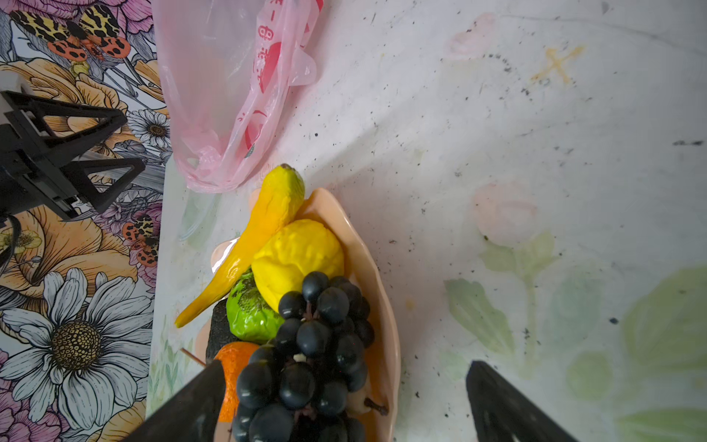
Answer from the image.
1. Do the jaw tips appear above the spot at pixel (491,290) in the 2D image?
No.
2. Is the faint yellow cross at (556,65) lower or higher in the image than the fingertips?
Higher.
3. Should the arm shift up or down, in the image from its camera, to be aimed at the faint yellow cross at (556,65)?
Up.
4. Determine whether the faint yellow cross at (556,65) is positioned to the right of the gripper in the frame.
Yes.
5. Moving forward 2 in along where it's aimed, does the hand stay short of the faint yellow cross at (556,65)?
Yes.
